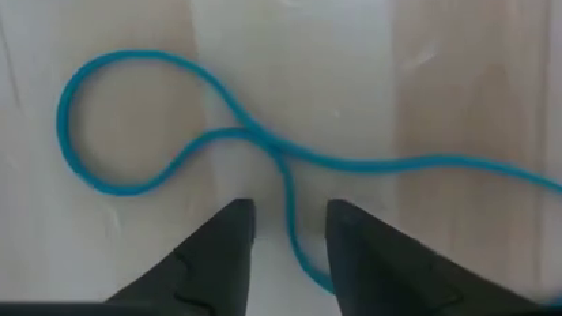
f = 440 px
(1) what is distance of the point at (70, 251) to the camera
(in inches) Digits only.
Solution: 4.1
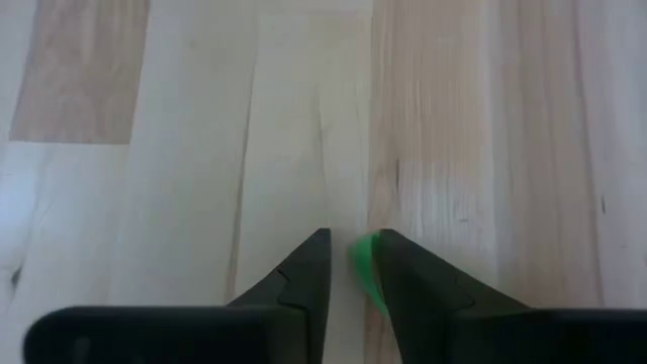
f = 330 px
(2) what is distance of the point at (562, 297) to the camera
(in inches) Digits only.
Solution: 3.9
